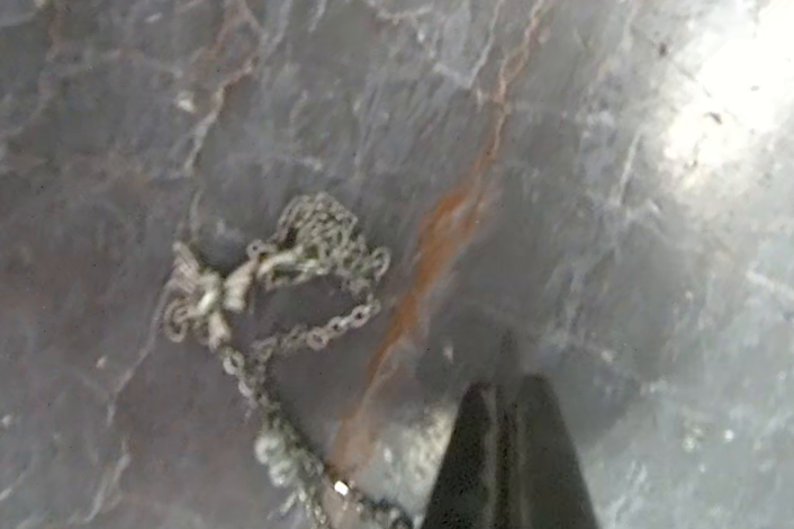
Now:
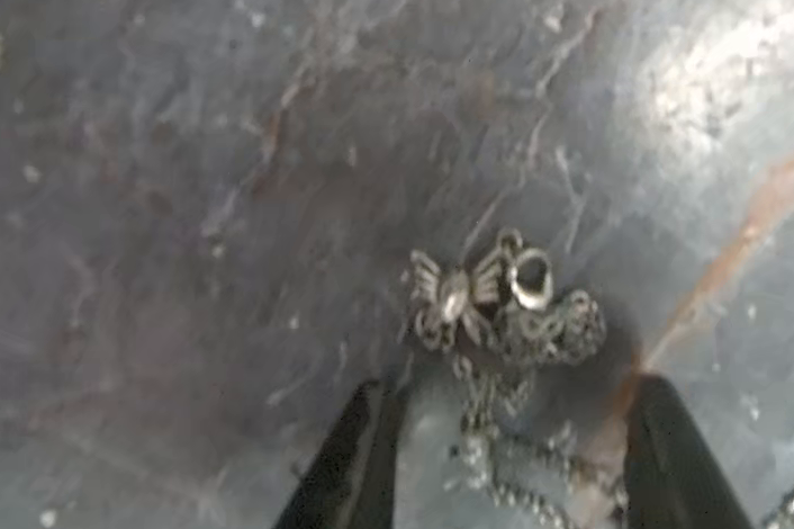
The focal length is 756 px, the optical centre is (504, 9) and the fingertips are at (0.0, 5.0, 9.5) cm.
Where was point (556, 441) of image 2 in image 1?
[289, 507]
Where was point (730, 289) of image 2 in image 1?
[421, 333]
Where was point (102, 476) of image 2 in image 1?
out of view
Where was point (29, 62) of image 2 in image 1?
out of view
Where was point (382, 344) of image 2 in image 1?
[94, 430]
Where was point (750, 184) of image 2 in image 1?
[414, 228]
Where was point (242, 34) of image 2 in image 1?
out of view
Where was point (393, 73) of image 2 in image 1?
[47, 173]
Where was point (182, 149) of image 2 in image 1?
out of view
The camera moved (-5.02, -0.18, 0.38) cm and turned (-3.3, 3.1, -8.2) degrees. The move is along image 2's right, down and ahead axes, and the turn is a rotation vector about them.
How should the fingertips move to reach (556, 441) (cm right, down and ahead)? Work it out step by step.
Match in image 1: (289, 507)
Lens distortion: small
Corrected for the turn = (289, 507) rotated by (3.3, -3.1, 8.2) degrees = (187, 418)
Shift in x = 187 - 556 = -369 px
Pixels from centre = 187 - 504 = -317 px
Depth = (focal length * move right - pixels from centre * move ahead) / shift = (756 * (-5.02) - (-317) * 0.38) / (-369) = (-3795.12 - (-120.46)) / (-369) = -3674.66 / (-369) = 10.0 cm
Right of the camera: about 0.7 cm
Down from the camera: about 5.3 cm
Offset = (right, down, depth) - fingertips = (0.7, 5.3, 10.0) - (0.0, 5.0, 9.5) = (0.7, 0.3, 0.5) cm
Between the fingers? yes
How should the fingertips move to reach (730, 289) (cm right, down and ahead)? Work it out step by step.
Match in image 1: (421, 333)
Lens distortion: small
Corrected for the turn = (421, 333) rotated by (3.3, -3.1, 8.2) degrees = (340, 268)
Shift in x = 340 - 730 = -390 px
Pixels from centre = 340 - 504 = -164 px
Depth = (focal length * move right - pixels from centre * move ahead) / shift = (756 * (-5.02) - (-164) * 0.38) / (-390) = (-3795.12 - (-62.32)) / (-390) = -3732.8 / (-390) = 9.6 cm
Right of the camera: about 2.9 cm
Down from the camera: about 3.3 cm
Offset = (right, down, depth) - fingertips = (2.9, 3.3, 9.6) - (0.0, 5.0, 9.5) = (2.9, -1.7, 0.1) cm
Between the fingers? maybe
